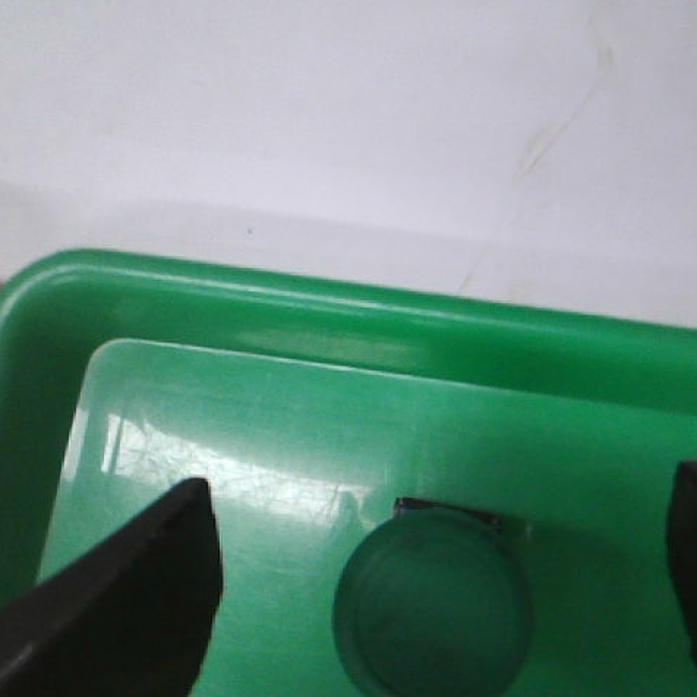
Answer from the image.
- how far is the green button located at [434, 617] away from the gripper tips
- It measures 2.4 cm.
